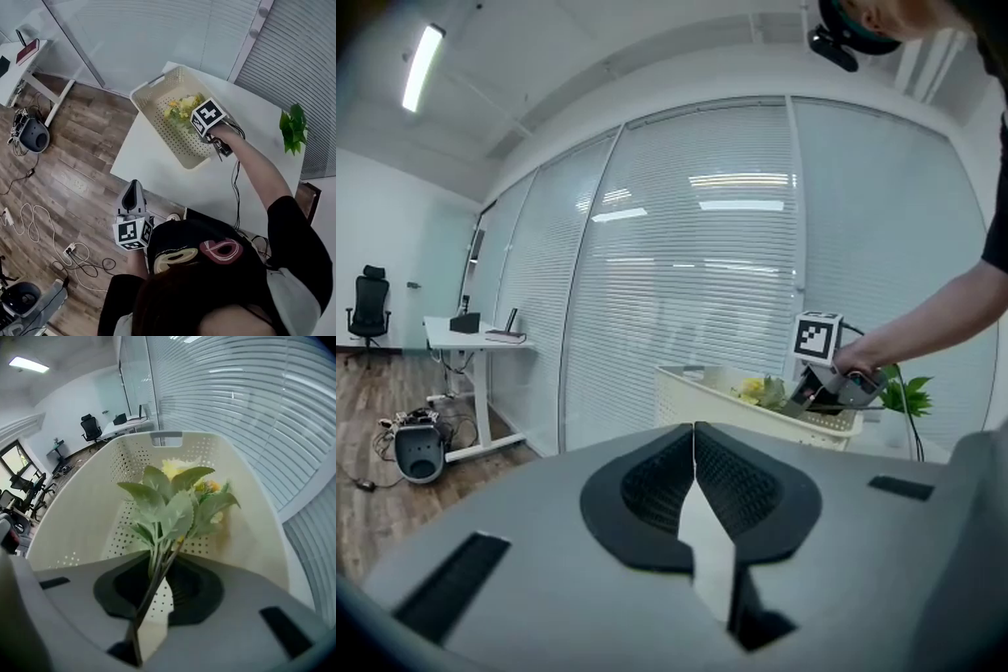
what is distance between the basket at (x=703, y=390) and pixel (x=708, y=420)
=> ~45 millimetres.
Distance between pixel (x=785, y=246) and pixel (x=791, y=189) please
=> ~266 millimetres.
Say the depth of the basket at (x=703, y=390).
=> ~283 millimetres.
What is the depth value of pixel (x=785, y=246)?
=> ~606 millimetres.
